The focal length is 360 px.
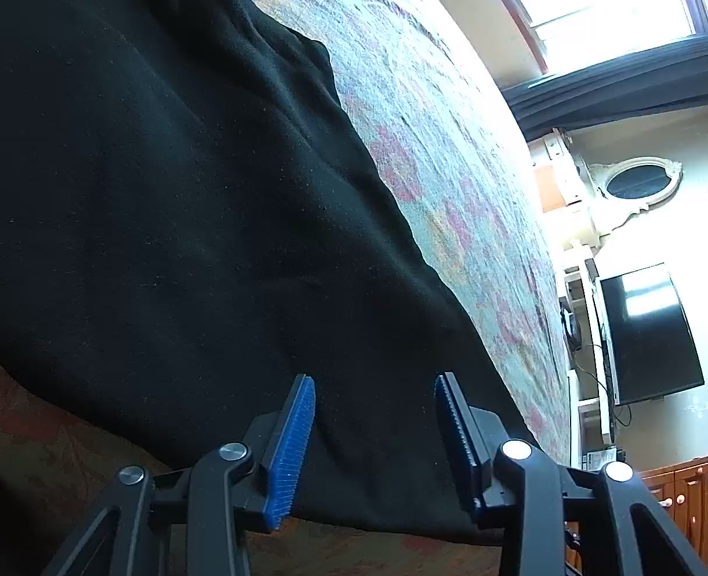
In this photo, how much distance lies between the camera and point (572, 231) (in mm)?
2179

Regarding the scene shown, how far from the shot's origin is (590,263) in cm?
204.2

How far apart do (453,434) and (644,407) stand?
234.2 cm

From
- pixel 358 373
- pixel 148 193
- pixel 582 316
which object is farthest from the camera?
pixel 582 316

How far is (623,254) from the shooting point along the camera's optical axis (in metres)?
2.10

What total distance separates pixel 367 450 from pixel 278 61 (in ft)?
0.70

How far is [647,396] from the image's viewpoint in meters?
1.31

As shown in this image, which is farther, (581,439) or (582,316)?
(582,316)

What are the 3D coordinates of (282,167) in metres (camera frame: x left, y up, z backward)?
(0.035, 0.058, -0.164)

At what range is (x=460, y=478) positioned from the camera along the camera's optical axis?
0.08m

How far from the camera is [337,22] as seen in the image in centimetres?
33.1

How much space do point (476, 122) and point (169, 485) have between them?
2.726ft

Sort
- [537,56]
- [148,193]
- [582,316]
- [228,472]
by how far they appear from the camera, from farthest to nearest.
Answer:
[537,56] → [582,316] → [148,193] → [228,472]

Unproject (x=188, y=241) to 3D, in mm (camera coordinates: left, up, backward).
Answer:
(62, 17, -124)

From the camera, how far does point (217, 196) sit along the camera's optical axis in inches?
5.44

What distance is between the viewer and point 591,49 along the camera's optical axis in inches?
86.34

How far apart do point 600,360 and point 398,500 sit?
1927 millimetres

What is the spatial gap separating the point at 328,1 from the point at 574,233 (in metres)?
2.44

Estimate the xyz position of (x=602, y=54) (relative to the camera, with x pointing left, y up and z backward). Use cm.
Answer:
(-224.0, 218.4, -216.0)

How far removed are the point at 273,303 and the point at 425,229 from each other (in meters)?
0.23

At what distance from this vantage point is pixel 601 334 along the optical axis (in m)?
1.70

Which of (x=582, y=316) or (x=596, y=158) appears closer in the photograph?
(x=582, y=316)
